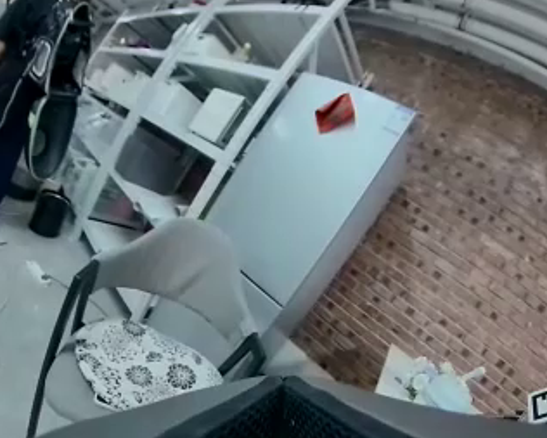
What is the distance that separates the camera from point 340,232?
92.9 cm

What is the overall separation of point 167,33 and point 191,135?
1961 millimetres

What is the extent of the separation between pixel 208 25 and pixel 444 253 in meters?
2.18

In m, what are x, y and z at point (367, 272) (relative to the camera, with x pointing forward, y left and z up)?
(1.387, -0.529, -0.295)

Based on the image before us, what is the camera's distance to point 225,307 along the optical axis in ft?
2.65

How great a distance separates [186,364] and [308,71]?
52.74 inches

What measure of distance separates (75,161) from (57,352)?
175.8cm

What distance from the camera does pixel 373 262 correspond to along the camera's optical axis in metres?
1.39

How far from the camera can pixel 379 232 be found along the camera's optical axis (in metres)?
1.41

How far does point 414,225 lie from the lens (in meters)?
1.34

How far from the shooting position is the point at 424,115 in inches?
57.28

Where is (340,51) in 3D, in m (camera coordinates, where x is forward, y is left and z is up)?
(1.309, -0.357, 0.930)

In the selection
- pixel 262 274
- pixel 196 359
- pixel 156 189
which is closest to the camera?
pixel 196 359

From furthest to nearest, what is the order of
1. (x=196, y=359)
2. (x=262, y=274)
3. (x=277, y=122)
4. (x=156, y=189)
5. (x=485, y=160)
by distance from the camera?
(x=156, y=189) > (x=485, y=160) > (x=277, y=122) > (x=262, y=274) > (x=196, y=359)

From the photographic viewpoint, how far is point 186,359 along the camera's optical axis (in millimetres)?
705

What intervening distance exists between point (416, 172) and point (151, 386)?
1580mm

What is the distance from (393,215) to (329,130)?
0.70 m

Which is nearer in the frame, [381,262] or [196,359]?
[196,359]

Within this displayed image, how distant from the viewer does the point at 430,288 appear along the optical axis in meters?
1.22

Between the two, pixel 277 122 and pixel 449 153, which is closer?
pixel 277 122

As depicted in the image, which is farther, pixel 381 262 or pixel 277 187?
pixel 381 262

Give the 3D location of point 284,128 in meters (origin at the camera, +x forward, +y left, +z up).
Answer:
(1.078, -0.046, 0.378)

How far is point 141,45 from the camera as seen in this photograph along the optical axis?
7.383ft
